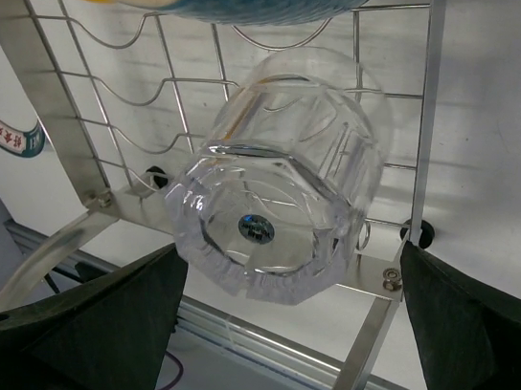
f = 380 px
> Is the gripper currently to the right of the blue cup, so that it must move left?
yes
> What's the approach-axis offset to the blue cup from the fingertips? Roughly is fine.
7 millimetres
